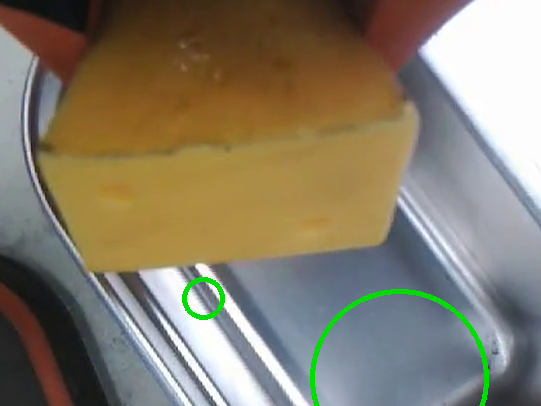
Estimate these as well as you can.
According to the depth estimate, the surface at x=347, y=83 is 8.5 centimetres from the camera.
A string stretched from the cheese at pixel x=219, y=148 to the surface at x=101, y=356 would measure 13.1 centimetres.
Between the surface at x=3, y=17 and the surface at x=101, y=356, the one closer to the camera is the surface at x=3, y=17.
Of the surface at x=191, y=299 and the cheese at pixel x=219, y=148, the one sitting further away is the surface at x=191, y=299.
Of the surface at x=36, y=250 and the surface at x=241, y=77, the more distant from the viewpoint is the surface at x=36, y=250.
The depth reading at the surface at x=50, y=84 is 12.8 centimetres.
